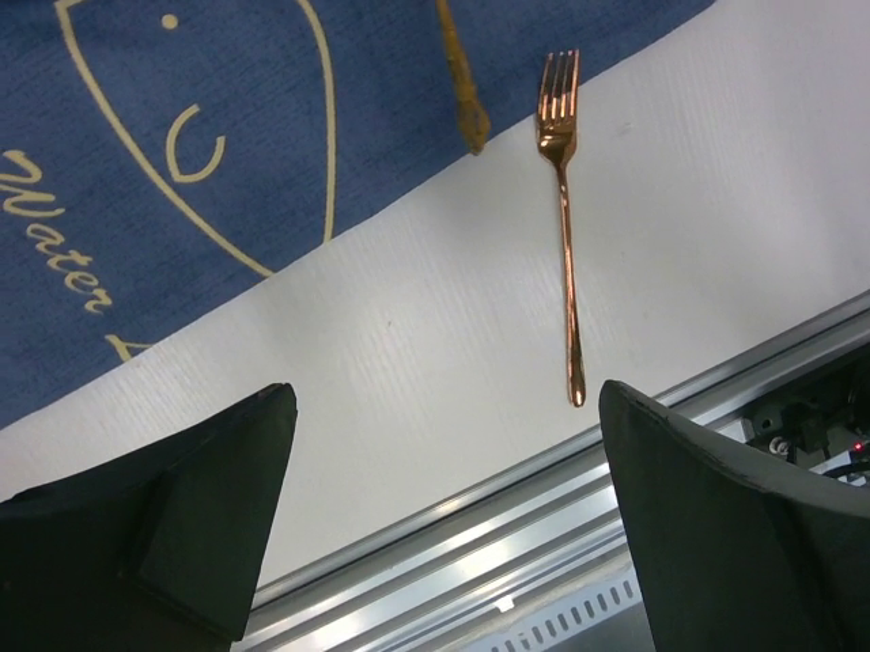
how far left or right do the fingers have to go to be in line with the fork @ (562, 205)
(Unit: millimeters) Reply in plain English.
The horizontal offset in the image from the tool tip to the fork @ (562, 205) is 69 millimeters to the right.
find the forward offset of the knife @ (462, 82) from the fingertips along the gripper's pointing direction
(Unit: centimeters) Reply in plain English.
The fingertips would draw even with the knife @ (462, 82) after a forward move of 20.5 centimeters.
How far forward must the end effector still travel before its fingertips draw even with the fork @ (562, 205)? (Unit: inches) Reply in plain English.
Projected onto the approach axis, the distance from the fingertips to the fork @ (562, 205) comes to 7.0 inches.
